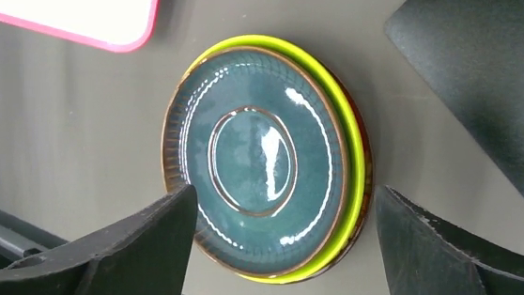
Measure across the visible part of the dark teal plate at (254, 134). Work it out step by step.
Actual size: about 13.7 cm
Opposite edges: (203, 60), (309, 259)
Apparent size = sqrt((309 - 203)^2 + (259 - 60)^2) = 225 px
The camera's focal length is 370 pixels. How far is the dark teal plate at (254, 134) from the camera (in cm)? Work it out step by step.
Depth = focal length * actual size / apparent size = 370 * 13.7 / 225 = 22.5 cm
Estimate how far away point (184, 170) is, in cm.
25.9
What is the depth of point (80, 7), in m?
0.260
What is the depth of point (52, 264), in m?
0.071
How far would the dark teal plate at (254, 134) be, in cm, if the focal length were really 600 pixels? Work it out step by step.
Depth = focal length * actual size / apparent size = 600 * 13.7 / 225 = 36.5 cm
